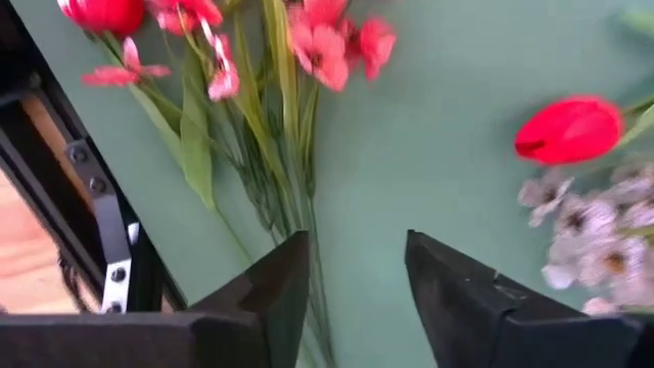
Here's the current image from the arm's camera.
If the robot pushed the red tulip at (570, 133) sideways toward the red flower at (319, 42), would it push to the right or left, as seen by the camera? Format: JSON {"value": "left"}
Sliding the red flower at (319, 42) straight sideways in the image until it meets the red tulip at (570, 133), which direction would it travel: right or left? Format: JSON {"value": "right"}
